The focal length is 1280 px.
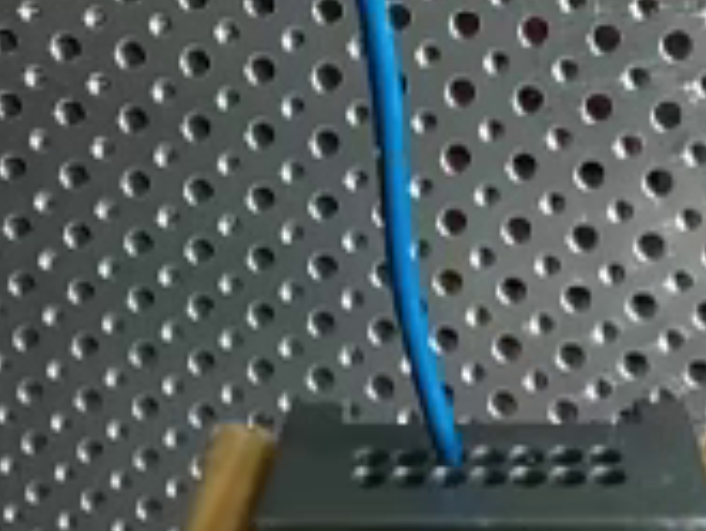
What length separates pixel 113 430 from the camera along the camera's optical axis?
449 millimetres

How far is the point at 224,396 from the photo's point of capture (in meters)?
0.43

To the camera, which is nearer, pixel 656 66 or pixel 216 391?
pixel 656 66

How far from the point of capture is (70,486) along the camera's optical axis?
0.46m

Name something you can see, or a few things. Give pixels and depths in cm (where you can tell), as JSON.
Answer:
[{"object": "grey connector", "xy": [485, 507], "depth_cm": 11.5}, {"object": "blue cable", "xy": [387, 126]}]

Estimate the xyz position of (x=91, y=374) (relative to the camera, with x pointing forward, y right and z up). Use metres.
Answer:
(0.441, -0.087, -0.037)

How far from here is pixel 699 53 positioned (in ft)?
1.16

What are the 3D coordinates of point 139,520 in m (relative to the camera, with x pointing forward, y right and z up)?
(0.460, -0.075, -0.089)

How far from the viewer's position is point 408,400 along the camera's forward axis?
1.371ft

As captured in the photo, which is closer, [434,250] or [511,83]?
[511,83]

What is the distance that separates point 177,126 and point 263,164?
2.8 centimetres

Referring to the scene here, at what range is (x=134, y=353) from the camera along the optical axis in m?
0.43

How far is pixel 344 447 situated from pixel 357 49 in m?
0.26

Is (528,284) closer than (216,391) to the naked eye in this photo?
Yes

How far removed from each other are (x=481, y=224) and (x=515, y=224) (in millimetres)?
11

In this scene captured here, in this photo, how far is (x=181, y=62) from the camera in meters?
0.39

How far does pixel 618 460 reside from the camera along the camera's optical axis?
0.12m
